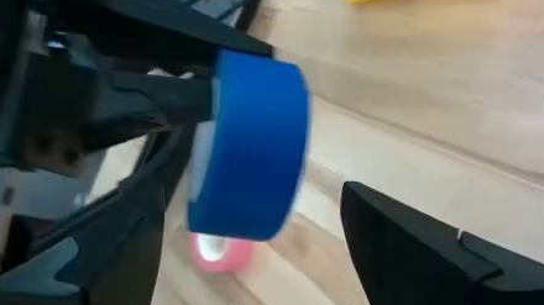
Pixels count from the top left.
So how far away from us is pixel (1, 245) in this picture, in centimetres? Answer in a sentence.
From the lens, pixel (1, 245) is about 11.0 cm away.

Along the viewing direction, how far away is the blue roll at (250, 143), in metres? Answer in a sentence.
The blue roll at (250, 143) appears at a camera distance of 0.101 m.

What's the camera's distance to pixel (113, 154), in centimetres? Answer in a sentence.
The distance between the lens and pixel (113, 154) is 57.8 cm.

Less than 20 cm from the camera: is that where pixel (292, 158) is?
yep

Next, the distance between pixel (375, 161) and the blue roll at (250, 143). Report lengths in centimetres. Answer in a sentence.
Pixel (375, 161) and the blue roll at (250, 143) are 23.9 cm apart.

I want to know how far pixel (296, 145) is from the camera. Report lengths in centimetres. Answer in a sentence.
The range from the camera to pixel (296, 145) is 10.5 cm.

